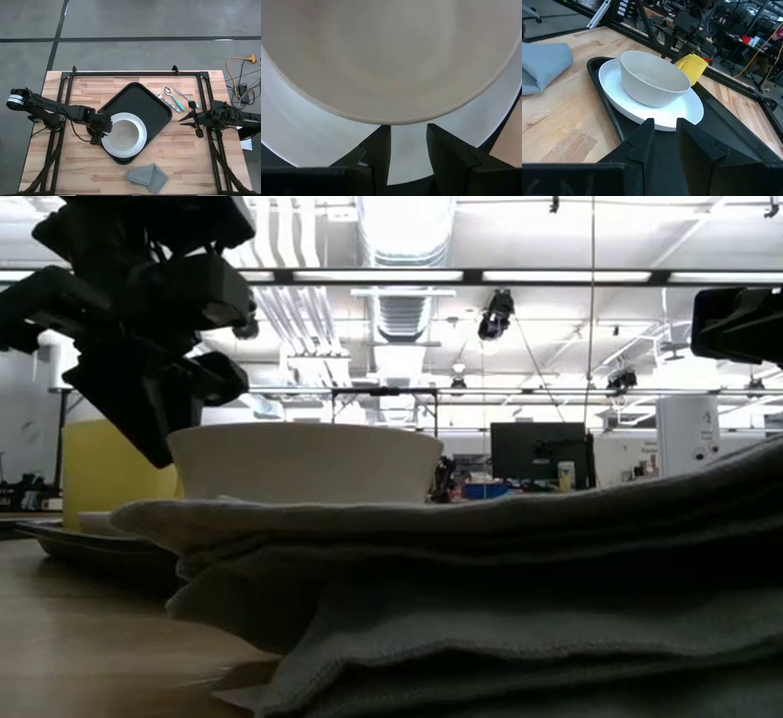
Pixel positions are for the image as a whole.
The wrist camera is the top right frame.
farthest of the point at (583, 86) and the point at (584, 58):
the point at (584, 58)
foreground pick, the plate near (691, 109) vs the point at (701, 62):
the plate near (691, 109)
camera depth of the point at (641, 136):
8 cm
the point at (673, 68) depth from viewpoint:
46 cm
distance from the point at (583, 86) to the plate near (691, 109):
25 cm
